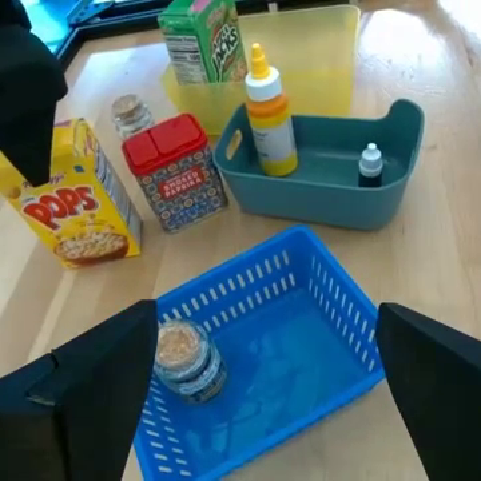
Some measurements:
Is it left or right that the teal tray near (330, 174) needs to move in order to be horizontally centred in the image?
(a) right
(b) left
b
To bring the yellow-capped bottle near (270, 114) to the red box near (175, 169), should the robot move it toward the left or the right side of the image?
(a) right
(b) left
b
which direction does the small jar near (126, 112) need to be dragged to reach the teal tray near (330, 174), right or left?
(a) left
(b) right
b
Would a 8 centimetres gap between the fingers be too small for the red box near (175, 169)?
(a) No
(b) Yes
a
